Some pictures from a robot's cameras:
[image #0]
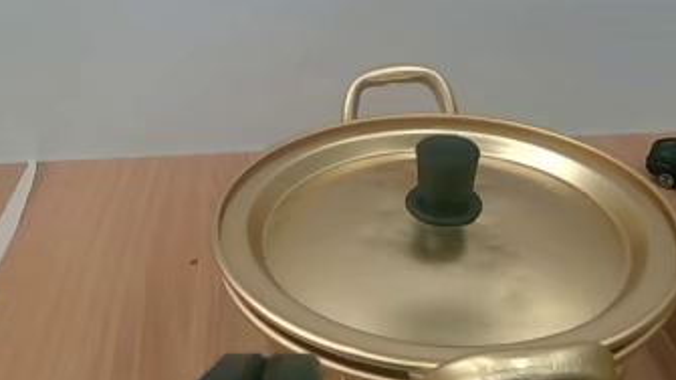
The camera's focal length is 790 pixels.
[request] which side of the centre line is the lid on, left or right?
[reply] right
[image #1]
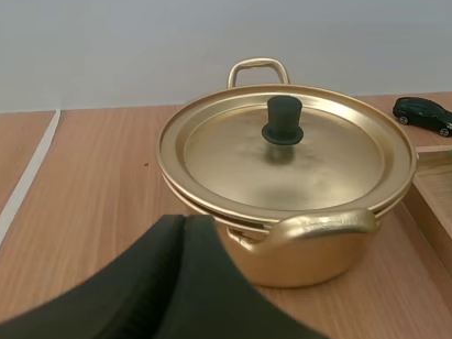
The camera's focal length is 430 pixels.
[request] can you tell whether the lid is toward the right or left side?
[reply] right
